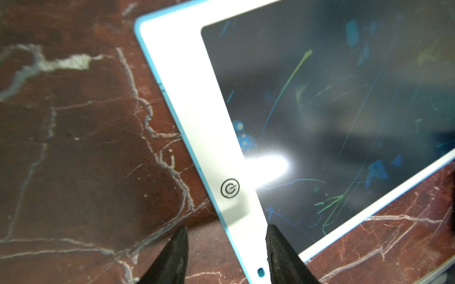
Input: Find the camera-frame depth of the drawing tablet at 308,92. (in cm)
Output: approximately 10.5cm
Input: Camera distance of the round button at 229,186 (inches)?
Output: approximately 4.2in
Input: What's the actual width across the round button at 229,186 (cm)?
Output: approximately 1.3cm
